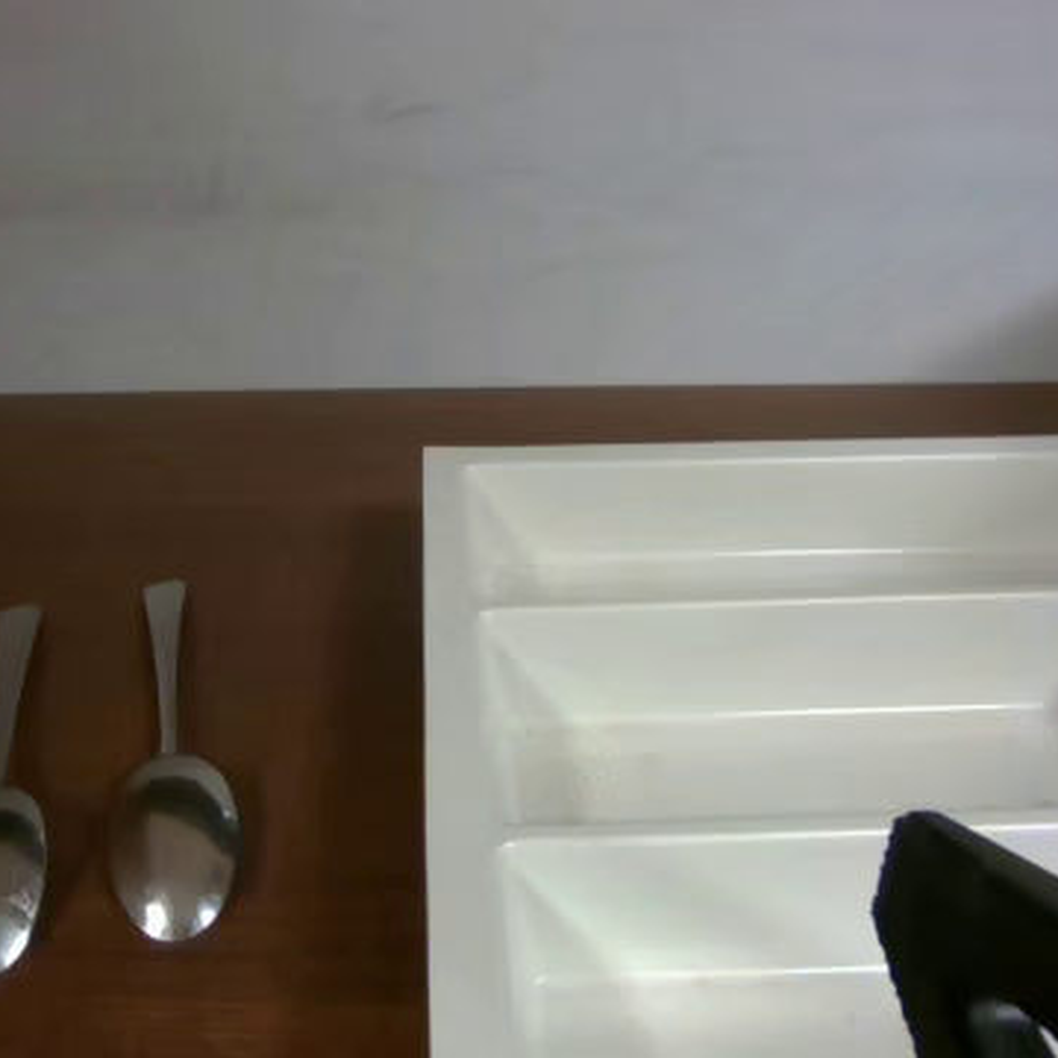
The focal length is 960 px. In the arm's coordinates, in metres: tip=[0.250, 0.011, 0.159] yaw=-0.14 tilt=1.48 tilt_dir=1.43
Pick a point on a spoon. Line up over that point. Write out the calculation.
Spoon: pixel (174, 836)
Where the gripper would land: below the image
Gap right in the image ≈ -0.083 m
Gap up in the image ≈ 0.141 m
Image right, in the arm's axes = (cos(yaw), sin(yaw)) = (cos(-0.14), sin(-0.14)) = (0.990, -0.140)
Image up, in the arm's axes = (-sin(yaw), cos(yaw)) = (0.140, 0.990)
Move = gap right × image right + gap up × image up = -0.083 × (0.990, -0.140) + 0.141 × (0.140, 0.990) = (-0.062, 0.151) m
Goal = tip + move = (0.250, 0.011) + (-0.062, 0.151) = (0.188, 0.162) m
Distance to move = √((-0.062)² + 0.151²) = 0.163 m
Lined up already (within 0.02 m)? 0.163 ≥ 0.02, so no
